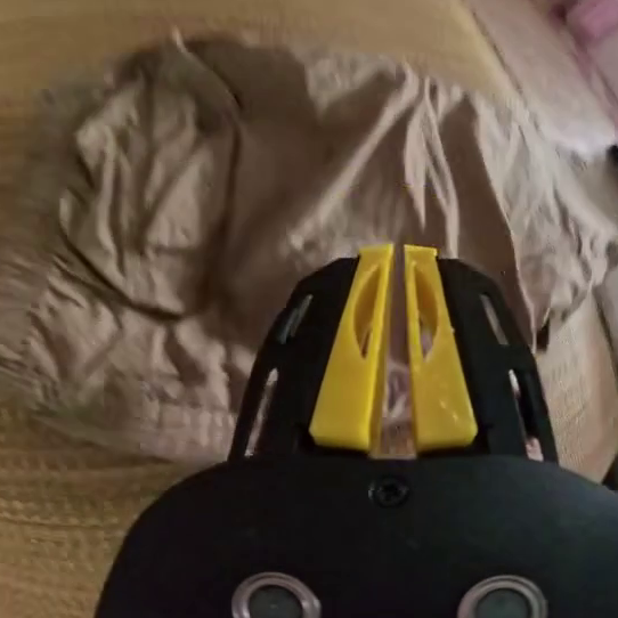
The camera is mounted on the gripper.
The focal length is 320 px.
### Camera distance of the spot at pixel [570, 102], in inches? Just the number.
30.9

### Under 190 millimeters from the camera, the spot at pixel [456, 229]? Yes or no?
no

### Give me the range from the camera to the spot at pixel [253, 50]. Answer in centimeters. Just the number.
27.4

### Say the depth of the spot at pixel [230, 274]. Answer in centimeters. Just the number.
29.6

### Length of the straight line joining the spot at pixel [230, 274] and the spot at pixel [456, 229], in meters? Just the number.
0.277

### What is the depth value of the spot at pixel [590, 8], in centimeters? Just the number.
107.1

